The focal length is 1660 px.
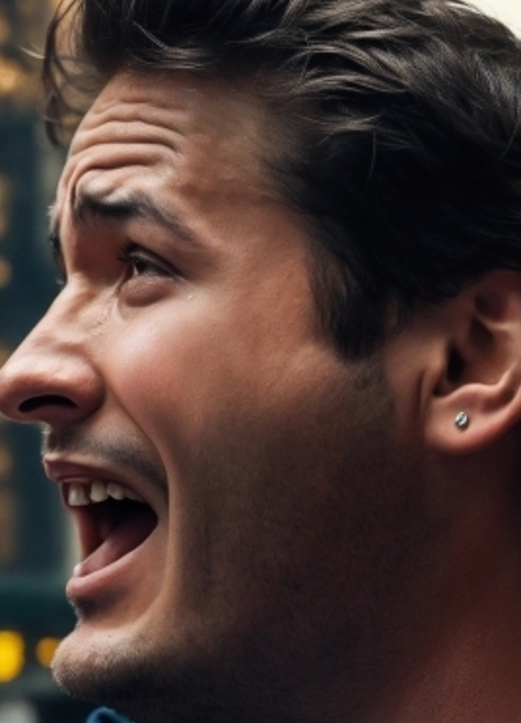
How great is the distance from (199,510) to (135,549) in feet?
0.34

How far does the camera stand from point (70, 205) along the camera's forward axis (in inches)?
66.5

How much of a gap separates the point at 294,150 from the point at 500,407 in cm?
31

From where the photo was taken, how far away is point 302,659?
1510mm

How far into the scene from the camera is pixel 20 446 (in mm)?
39641

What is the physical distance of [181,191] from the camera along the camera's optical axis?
1596mm

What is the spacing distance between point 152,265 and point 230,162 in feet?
0.41

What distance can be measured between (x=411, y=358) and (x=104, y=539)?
0.35 m

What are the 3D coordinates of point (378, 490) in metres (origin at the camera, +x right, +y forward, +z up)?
(0.11, 1.52, -0.12)

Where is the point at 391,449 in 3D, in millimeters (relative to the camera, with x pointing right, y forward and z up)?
(120, 1525, -81)

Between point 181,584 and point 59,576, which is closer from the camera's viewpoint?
point 181,584

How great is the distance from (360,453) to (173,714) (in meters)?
0.29

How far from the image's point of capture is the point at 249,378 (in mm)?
1512

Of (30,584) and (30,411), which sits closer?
(30,411)

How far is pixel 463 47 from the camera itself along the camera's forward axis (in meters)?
1.63

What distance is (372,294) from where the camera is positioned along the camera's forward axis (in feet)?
5.11

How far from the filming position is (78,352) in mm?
1564

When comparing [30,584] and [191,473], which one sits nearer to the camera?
[191,473]

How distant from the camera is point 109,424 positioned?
154 centimetres

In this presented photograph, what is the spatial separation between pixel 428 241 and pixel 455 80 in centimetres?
16

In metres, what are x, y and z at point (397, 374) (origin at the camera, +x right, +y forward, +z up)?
(0.13, 1.55, -0.01)
